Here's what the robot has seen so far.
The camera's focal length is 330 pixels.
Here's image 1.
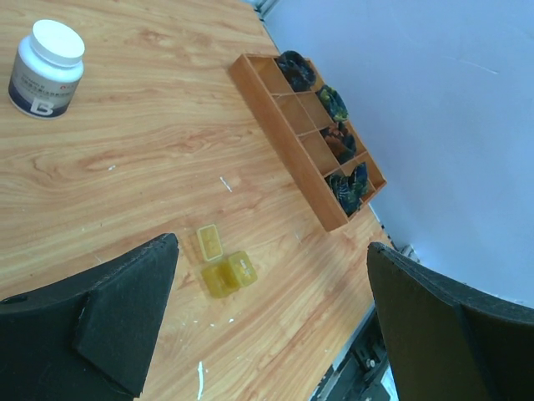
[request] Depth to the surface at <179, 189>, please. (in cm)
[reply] 40.8
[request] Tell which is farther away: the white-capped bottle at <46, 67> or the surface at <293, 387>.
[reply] surface at <293, 387>
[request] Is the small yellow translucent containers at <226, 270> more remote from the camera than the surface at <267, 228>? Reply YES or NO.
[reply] NO
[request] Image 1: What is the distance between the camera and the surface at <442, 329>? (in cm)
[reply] 8.1
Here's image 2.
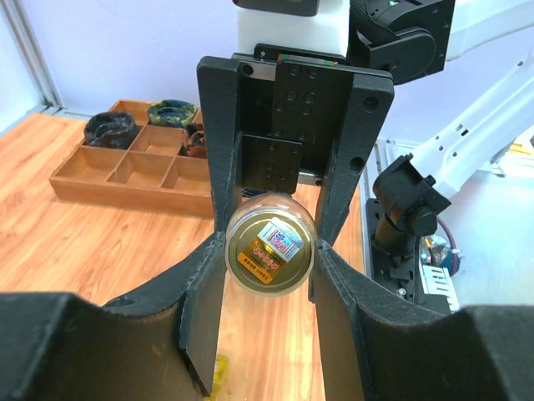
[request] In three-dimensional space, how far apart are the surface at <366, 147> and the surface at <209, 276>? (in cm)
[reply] 11.2
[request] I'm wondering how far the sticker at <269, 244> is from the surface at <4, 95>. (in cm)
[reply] 80.7
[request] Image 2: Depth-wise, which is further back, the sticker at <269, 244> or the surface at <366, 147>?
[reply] surface at <366, 147>
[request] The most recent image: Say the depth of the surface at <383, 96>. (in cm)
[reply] 15.9
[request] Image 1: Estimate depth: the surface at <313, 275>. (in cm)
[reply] 51.3
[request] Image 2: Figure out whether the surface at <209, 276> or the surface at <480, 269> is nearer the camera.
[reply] surface at <209, 276>
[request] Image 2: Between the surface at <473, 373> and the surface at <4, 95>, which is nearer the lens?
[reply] surface at <473, 373>
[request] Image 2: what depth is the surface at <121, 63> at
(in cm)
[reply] 70.0
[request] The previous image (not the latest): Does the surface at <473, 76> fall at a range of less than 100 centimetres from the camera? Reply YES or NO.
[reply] YES
